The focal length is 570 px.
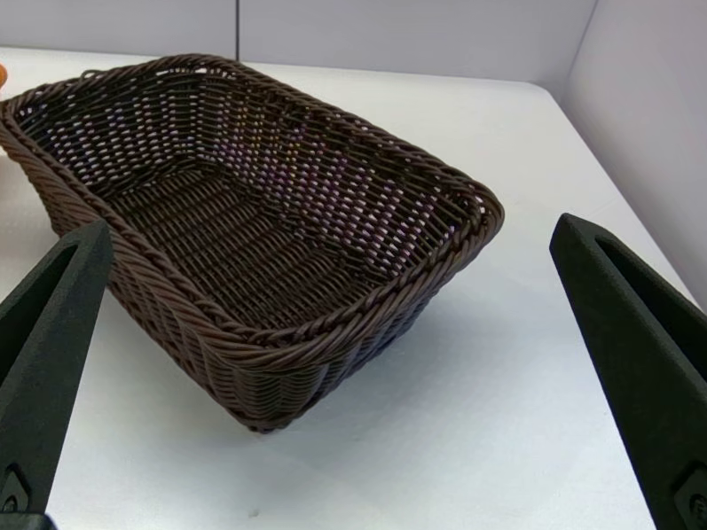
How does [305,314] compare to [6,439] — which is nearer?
[6,439]

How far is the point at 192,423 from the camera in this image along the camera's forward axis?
0.924ft

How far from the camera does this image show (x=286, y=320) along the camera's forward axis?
0.34m

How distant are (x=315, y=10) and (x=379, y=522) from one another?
555 millimetres

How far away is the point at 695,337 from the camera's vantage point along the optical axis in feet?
0.32

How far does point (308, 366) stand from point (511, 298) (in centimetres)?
20.6

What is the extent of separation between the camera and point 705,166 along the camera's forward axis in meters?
0.50

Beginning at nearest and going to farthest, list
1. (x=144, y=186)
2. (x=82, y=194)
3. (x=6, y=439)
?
(x=6, y=439)
(x=82, y=194)
(x=144, y=186)

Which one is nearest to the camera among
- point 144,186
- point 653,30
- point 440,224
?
point 440,224

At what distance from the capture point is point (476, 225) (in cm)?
29.6

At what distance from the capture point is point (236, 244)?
1.270 feet

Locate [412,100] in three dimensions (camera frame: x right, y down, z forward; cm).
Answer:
(6.2, -17.8, 62.9)

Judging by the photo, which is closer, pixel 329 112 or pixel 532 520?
pixel 532 520

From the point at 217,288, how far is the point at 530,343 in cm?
19.2

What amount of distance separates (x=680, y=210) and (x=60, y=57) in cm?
66.2

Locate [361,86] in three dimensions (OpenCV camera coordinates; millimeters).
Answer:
(7, -201, 647)

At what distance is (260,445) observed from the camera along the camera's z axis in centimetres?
27.8

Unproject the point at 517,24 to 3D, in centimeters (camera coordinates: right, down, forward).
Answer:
(18.1, -27.0, 66.5)

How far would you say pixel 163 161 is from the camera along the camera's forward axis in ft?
1.45

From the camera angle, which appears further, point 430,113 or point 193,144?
point 430,113

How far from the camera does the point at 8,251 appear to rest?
36.3 cm

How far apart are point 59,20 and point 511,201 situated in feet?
1.78

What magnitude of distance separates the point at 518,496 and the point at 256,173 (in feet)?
0.91
